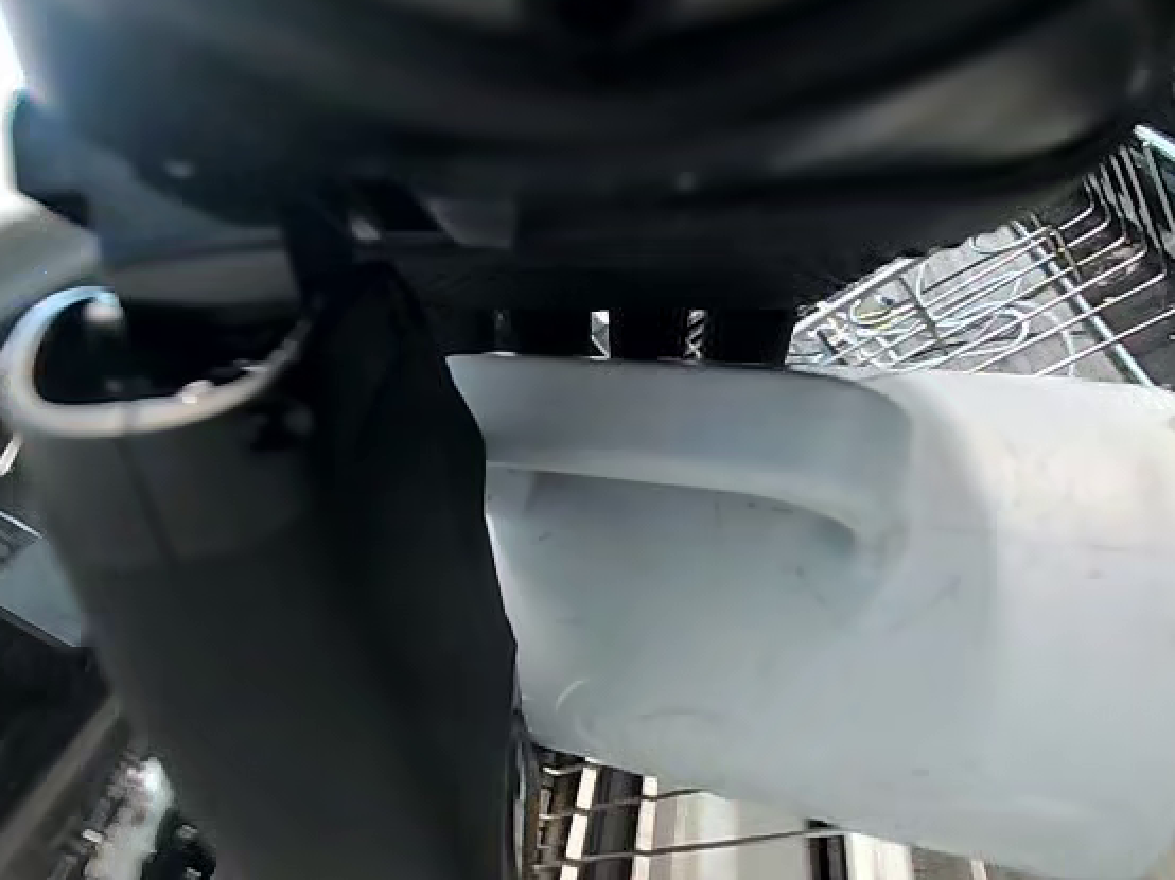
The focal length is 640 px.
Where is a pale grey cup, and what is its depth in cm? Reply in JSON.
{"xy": [843, 607], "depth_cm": 8.5}
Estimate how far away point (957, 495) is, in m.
0.082
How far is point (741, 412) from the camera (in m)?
0.080
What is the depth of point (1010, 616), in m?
0.081
